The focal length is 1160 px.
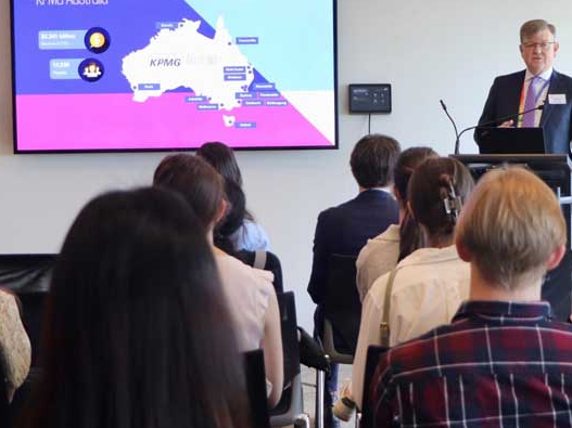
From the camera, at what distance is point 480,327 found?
1973 millimetres

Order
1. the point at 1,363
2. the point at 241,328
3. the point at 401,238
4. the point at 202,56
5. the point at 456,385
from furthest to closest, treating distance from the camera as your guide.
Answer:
the point at 202,56 > the point at 401,238 > the point at 241,328 > the point at 1,363 > the point at 456,385

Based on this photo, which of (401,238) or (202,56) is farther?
(202,56)

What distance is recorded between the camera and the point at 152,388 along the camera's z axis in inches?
50.8

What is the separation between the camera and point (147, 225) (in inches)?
51.9

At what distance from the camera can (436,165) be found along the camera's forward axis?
127 inches

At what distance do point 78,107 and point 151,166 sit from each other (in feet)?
1.90

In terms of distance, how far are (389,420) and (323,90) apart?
17.8ft

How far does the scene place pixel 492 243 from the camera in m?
2.12

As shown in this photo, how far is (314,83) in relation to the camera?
7331mm

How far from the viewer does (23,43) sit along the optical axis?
743cm

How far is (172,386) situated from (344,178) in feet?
20.5

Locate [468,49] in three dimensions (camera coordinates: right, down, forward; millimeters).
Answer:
(1161, -1051, 7342)

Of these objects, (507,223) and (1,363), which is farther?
(1,363)

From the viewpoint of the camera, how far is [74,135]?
7462 millimetres

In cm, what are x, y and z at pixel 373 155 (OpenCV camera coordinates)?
(36, -24, 474)

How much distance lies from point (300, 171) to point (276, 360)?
14.1ft

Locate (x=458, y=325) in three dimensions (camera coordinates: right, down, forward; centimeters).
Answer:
(30, 19, 199)

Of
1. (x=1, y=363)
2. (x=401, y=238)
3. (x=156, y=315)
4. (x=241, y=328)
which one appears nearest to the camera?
(x=156, y=315)

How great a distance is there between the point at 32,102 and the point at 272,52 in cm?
156

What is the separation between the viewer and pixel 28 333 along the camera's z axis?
12.4ft

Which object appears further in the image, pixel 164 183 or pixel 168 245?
pixel 164 183

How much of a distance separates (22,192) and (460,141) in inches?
113
